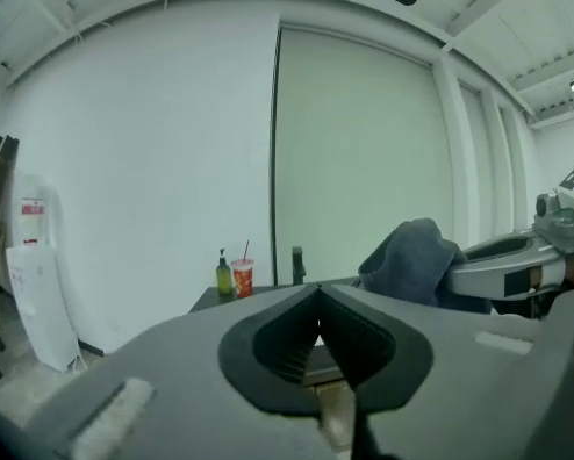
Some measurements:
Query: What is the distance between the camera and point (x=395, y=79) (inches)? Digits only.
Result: 35.1
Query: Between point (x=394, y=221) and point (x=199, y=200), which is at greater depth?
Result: point (x=394, y=221)
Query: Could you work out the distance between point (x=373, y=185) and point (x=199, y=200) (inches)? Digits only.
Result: 40.1
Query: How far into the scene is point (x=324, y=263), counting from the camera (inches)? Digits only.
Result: 42.7
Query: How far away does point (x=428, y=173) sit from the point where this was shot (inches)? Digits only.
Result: 40.7
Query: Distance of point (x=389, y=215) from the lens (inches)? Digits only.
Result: 41.8
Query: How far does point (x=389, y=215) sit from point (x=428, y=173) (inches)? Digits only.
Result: 19.7
